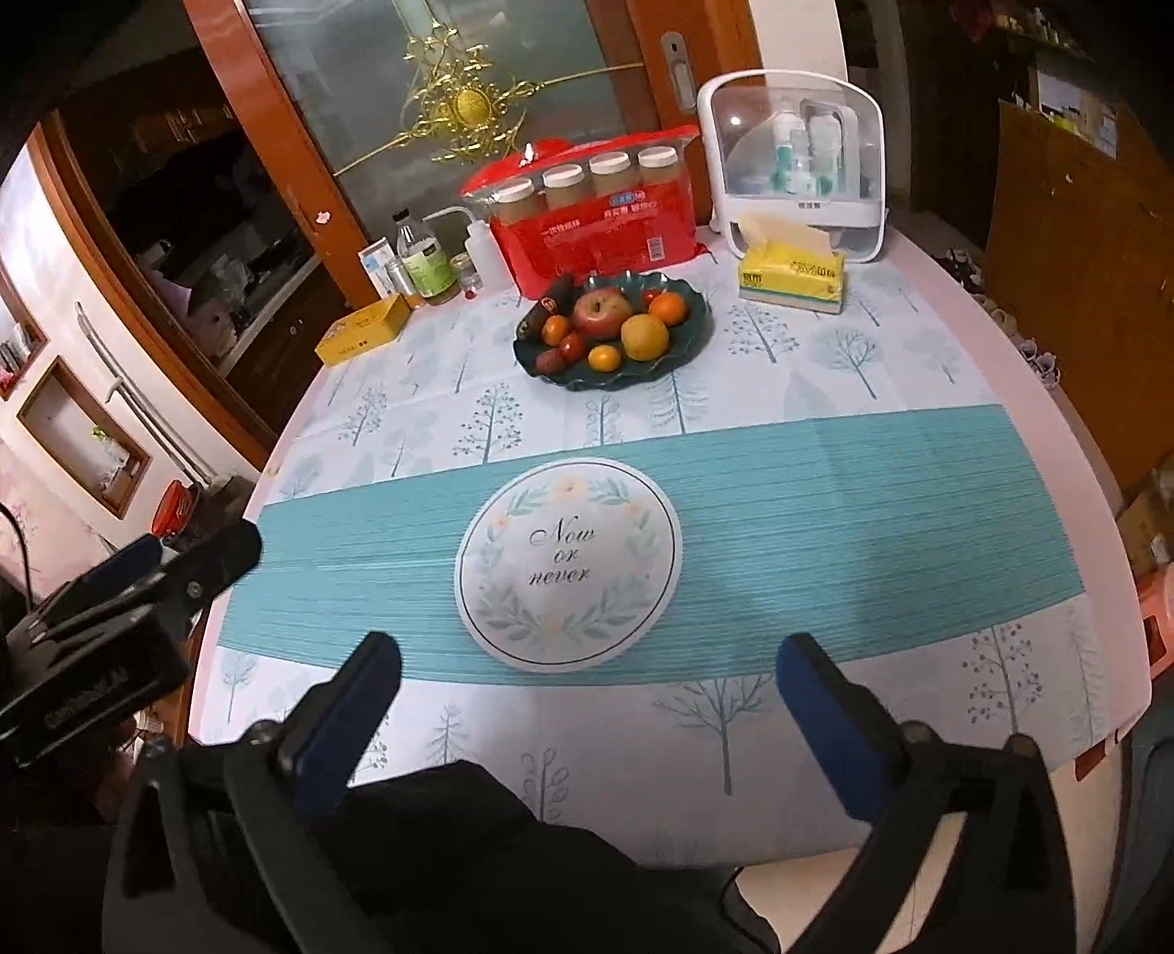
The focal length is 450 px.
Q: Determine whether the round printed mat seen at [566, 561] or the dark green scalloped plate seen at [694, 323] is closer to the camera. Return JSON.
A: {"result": "round printed mat"}
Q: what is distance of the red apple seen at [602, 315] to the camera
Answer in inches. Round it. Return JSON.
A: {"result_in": 19}
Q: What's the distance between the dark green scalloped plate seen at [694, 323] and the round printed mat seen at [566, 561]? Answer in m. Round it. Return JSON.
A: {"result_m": 0.31}
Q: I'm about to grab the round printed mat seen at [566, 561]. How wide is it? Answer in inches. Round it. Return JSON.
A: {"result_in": 8}
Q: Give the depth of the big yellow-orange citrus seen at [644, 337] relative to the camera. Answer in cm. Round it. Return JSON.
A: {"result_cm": 45}
